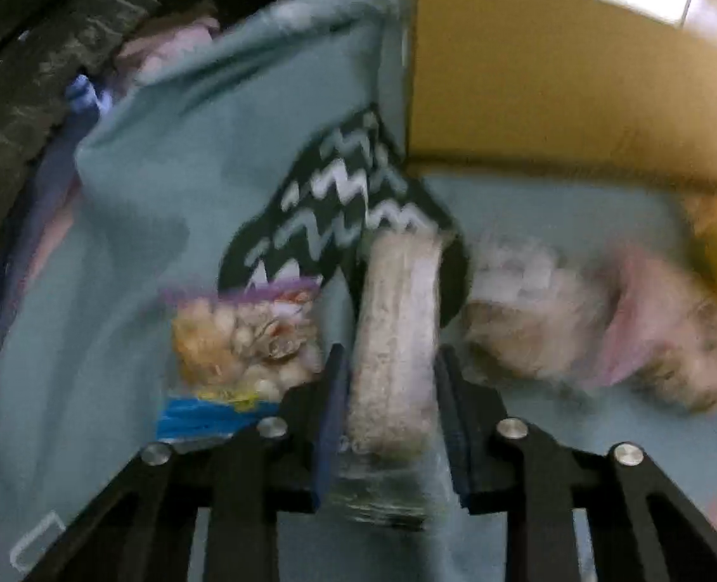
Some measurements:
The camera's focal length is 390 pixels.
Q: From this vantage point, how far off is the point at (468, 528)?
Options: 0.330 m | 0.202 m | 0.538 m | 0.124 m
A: 0.124 m
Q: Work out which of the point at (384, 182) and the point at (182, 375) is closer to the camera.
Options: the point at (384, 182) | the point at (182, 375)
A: the point at (182, 375)
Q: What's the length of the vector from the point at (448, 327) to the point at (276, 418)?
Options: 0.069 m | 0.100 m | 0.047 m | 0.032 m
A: 0.100 m
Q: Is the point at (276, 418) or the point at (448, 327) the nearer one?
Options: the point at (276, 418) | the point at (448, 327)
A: the point at (276, 418)
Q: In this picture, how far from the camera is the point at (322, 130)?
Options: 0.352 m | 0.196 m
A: 0.196 m
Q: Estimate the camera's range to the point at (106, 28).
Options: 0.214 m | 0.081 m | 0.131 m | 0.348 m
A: 0.214 m
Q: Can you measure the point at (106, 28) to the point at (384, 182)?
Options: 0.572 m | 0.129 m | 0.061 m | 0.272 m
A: 0.272 m
